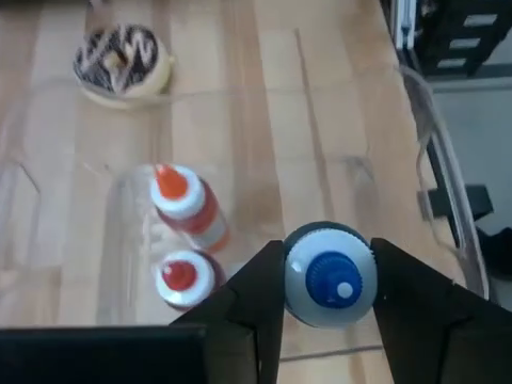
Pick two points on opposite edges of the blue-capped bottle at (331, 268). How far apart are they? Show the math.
Actual size ≈ 2.8 cm
Opposite edges: (331, 222), (331, 326)
Size in the image = 326 − 222 = 104 px
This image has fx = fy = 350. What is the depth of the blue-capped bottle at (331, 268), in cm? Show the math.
Depth = focal length × actual size / size in the image = 350 × 2.8 / 104 = 9.4 cm
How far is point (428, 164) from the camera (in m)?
0.321
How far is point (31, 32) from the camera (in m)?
0.349
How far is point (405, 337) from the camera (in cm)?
7.6
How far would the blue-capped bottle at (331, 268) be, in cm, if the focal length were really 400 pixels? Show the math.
Depth = focal length × actual size / size in the image = 400 × 2.8 / 104 = 10.8 cm
